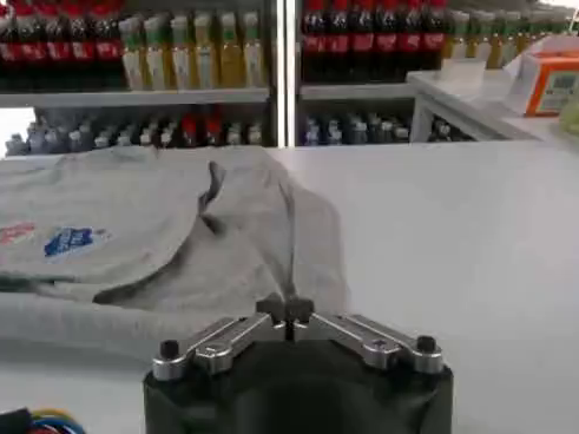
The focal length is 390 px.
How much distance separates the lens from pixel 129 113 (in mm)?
1401

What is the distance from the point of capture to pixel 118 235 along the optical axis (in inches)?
12.55

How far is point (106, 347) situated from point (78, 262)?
3.74 inches

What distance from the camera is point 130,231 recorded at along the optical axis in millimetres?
322

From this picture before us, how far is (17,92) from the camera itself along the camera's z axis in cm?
113.2

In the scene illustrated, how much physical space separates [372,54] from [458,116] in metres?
0.453

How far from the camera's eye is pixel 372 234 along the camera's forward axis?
0.333 metres

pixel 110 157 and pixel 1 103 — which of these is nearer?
pixel 110 157

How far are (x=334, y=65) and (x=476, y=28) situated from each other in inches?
16.82

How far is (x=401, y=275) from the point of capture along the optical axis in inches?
11.20

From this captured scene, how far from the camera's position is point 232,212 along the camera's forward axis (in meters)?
0.345

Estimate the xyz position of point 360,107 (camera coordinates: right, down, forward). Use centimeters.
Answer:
(24.8, -38.3, 139.0)

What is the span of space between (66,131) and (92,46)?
0.308 metres

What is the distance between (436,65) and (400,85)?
144 mm

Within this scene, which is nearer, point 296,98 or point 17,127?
point 296,98

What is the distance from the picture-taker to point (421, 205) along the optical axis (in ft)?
1.238

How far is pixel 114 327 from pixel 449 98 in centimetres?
80.5

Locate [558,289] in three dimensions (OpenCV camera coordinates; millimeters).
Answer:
(186, 50, 273)

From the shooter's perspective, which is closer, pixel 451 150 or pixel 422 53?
pixel 451 150

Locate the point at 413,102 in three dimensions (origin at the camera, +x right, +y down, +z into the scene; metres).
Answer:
(0.435, -0.403, 1.394)

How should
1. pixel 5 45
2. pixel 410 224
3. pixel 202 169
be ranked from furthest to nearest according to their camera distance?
pixel 5 45, pixel 202 169, pixel 410 224

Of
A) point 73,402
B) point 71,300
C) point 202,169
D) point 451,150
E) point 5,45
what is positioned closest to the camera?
point 73,402

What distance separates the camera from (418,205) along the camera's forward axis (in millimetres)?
377
